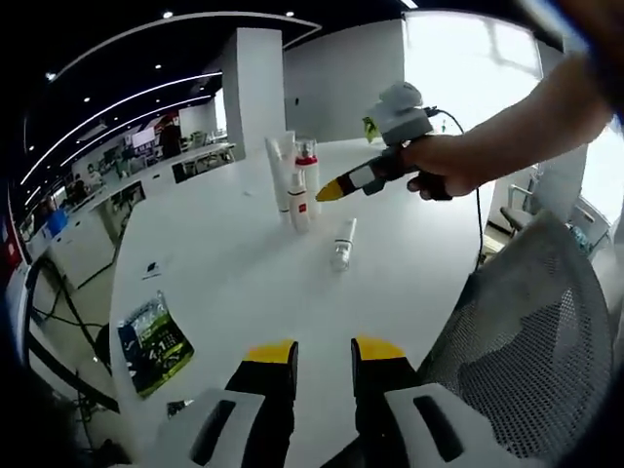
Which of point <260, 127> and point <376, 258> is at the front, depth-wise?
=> point <376, 258>
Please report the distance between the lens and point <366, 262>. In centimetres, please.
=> 31 cm
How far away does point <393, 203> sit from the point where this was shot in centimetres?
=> 48 cm
